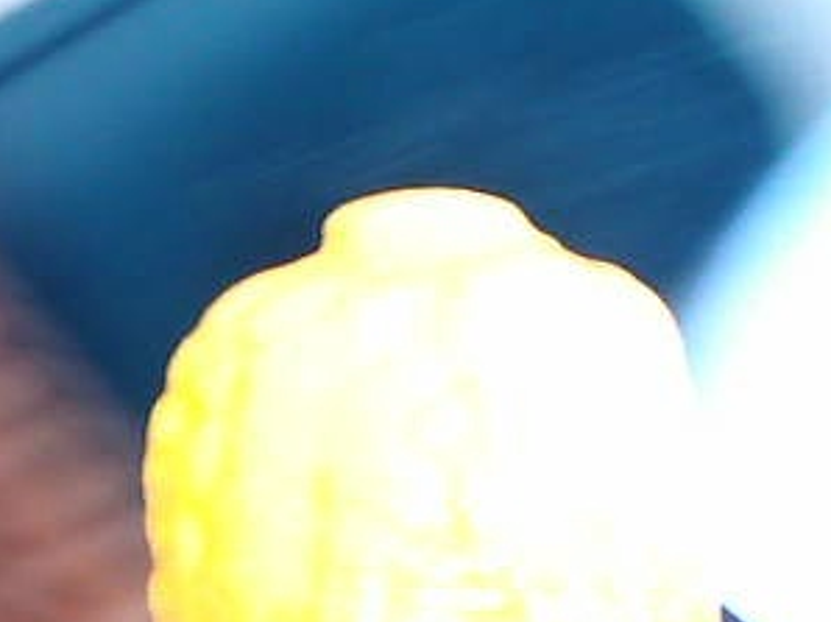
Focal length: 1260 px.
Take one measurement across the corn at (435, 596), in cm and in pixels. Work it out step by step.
True size ≈ 4.0 cm
Opposite edges: (155, 615), (709, 579)
Size in pixels = √((709 − 155)² + (615 − 579)²) = 555 px
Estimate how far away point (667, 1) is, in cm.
40.0
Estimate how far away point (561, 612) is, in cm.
8.1
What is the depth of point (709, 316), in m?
0.370
